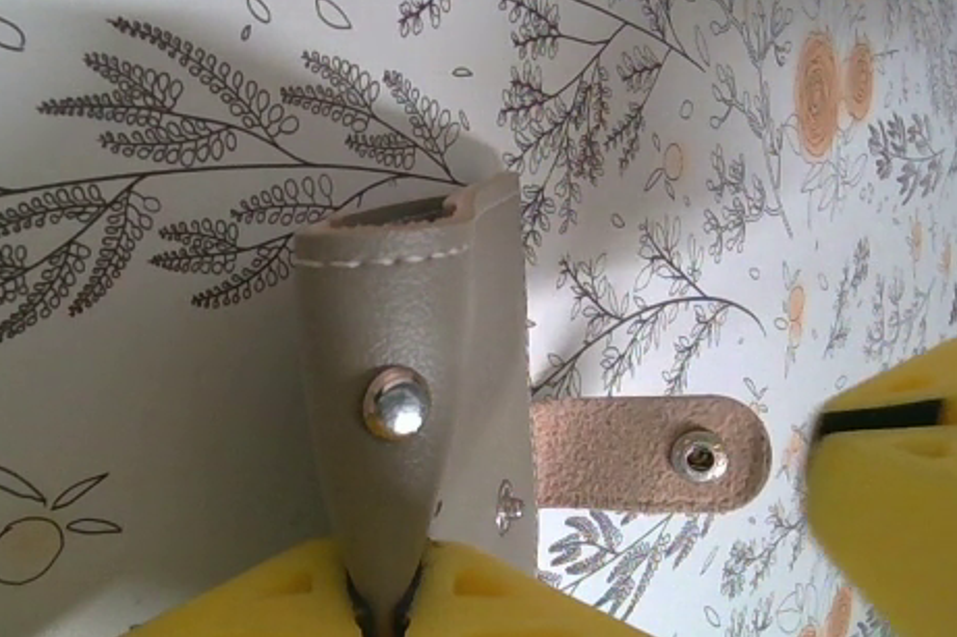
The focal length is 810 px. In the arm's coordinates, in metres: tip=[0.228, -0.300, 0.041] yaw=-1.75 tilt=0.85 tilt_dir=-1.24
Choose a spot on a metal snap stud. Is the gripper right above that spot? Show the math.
Metal snap stud: at (397, 401)
Where the gripper would land: (243, 525)
Gap right in the image ~ -0.012 m (measured parallel to the ground, though from here the point appears right of the landing spot)
Gap up in the image ~ 0.026 m
Image right, in the arm's axes = (cos(yaw), sin(yaw)) = (cos(-1.75), sin(-1.75)) = (-0.178, -0.984)
Image up, in the arm's axes = (-sin(yaw), cos(yaw)) = (0.984, -0.178)
Move = gap right * image right + gap up * image up = -0.012 * (-0.178, -0.984) + 0.026 * (0.984, -0.178) = (0.028, 0.007) m
Goal = tip + move = (0.228, -0.300) + (0.028, 0.007) = (0.256, -0.293) m
Length of the move = sqrt(0.028**2 + 0.007**2) = 0.029 m
Lined up (within 0.02 m)? 0.029 >= 0.02, so no
